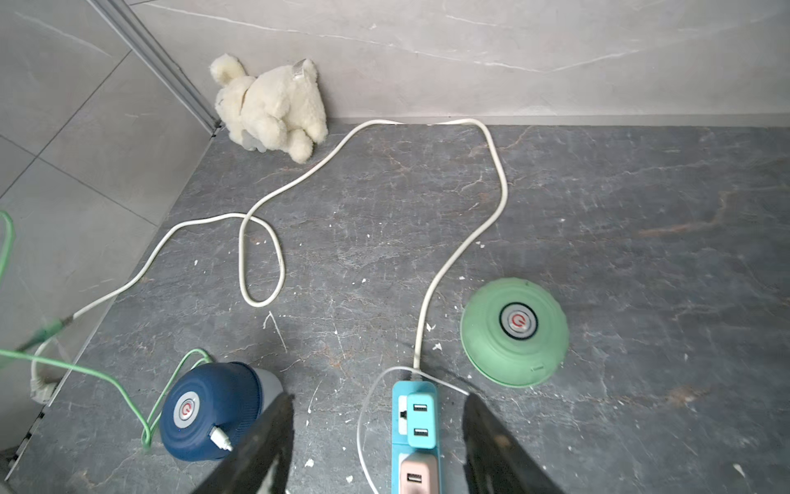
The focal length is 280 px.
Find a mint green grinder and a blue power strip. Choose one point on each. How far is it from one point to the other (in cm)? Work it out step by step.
Mint green grinder: pixel (514, 323), depth ≈ 22.7 cm
Blue power strip: pixel (399, 448), depth ≈ 28.1 cm
Difference in the image plane ≈ 16.1 cm
Depth difference = 28.1 − 22.7 = 5.4 cm
Distance = √(difference in the image plane² + depth difference²) = √(16.1² + 5.4²) = 17.0 cm
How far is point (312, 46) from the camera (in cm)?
47.8
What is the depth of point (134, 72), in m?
0.58
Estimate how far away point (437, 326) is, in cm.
35.0
